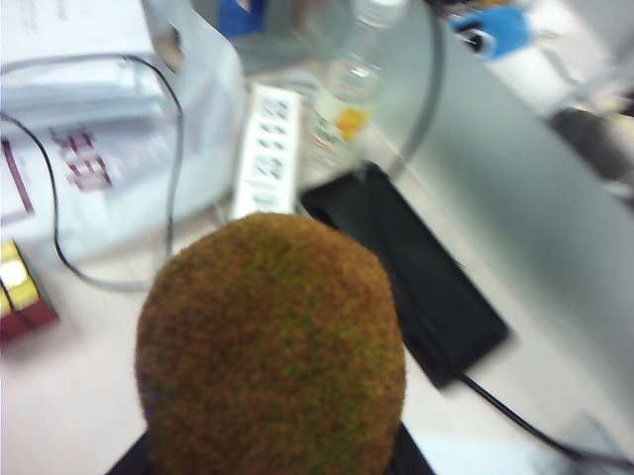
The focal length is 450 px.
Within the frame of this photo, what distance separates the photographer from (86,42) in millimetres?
427

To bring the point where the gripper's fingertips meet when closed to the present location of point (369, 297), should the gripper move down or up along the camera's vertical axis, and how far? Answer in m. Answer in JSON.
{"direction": "up", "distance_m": 0.026}

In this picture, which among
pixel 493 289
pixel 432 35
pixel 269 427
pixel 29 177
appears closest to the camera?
pixel 269 427

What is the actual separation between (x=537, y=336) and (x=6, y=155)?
1.821ft

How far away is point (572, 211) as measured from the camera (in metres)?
0.414

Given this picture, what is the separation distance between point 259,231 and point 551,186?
40.5 centimetres

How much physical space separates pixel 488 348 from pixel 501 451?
0.313 ft

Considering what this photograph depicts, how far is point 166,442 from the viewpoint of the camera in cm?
7.4

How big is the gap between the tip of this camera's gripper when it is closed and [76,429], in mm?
334

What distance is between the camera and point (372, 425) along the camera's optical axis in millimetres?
73

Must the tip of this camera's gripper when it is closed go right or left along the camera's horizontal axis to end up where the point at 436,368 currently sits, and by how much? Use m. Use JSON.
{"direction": "right", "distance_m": 0.120}

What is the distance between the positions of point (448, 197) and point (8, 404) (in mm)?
467

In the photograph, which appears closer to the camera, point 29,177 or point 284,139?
point 29,177

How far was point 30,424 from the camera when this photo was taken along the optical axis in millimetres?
346

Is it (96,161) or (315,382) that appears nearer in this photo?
(315,382)

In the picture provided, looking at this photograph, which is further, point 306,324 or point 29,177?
point 29,177

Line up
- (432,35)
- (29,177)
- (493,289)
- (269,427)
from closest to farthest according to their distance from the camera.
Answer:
(269,427), (29,177), (432,35), (493,289)

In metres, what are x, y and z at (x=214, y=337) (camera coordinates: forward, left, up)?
(0.074, 0.018, -0.017)

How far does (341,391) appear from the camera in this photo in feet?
0.235

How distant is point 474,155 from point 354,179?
0.134 m

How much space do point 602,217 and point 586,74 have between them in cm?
20.4

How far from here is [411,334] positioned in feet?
1.476

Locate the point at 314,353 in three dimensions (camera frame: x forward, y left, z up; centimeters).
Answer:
(7.3, 0.1, -1.9)

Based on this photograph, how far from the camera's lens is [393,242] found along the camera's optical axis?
496mm

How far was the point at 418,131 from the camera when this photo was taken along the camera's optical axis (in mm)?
523

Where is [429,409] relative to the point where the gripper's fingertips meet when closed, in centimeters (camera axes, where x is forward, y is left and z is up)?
(33.0, -10.9, -12.6)

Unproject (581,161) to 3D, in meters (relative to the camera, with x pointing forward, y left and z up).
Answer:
(0.386, -0.221, 0.063)
